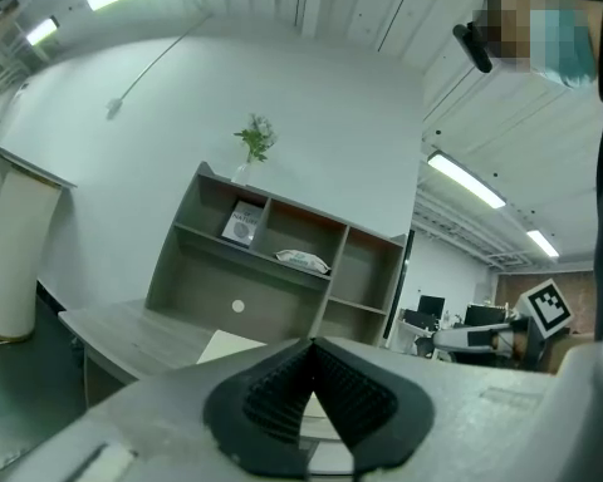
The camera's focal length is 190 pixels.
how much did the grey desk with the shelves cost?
i can't tell what it cost from a photo.
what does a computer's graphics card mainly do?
it mainly handles drawing images and video for the screen.
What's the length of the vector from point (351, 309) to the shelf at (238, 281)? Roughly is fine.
0.49 m
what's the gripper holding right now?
it doesn't seem to be holding anything.
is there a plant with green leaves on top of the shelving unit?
yes, there's a leafy green plant standing on top of it.
